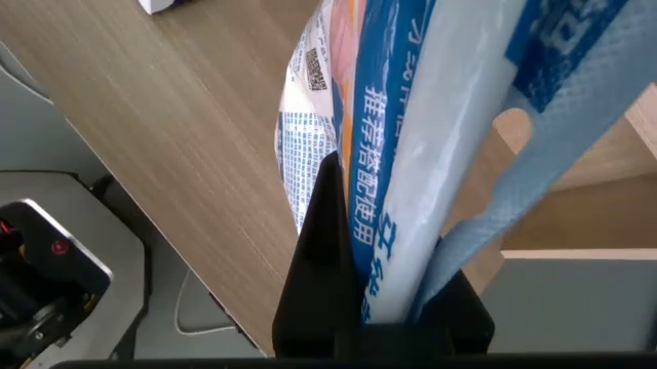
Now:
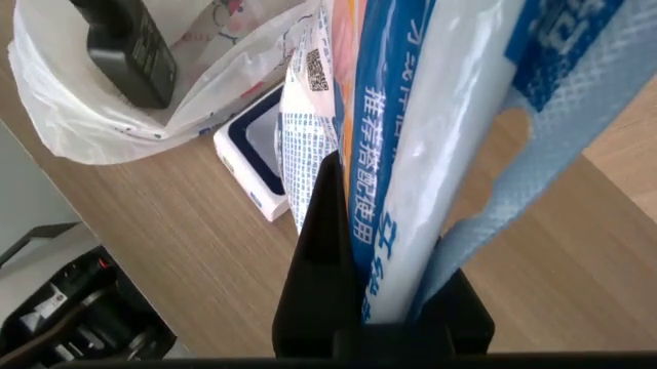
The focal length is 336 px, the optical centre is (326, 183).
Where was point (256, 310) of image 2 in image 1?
[145, 90]
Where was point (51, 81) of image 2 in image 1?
out of view
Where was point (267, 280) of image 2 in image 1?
[158, 69]
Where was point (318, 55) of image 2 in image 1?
moved
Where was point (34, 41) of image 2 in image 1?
out of view
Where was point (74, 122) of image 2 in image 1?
out of view
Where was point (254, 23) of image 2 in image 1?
out of view
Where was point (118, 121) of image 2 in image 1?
out of view
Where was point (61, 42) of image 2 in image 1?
out of view
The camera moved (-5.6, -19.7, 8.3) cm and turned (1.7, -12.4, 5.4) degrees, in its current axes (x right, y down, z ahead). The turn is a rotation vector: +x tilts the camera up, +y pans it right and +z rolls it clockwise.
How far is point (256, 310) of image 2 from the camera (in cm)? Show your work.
Same point in image 1: (145, 90)
Lens distortion: small
With the camera's turn undone = (145, 90) rotated by (-1.7, 12.4, -5.4) degrees = (224, 121)
Parallax in y = 121 - 310 = -189 px
Pixels from centre = 121 - 183 = -62 px
Depth = (focal length × move down - pixels from centre × move ahead) / parallax = (336 × (-19.7) - (-62) × 8.3) / (-189) = (-6619.2 - (-514.6)) / (-189) = -6104.6 / (-189) = 32.3 cm
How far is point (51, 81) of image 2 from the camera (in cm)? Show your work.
Same point in image 1: out of view, so can't triangulate
Depth ≈ 29.3 cm
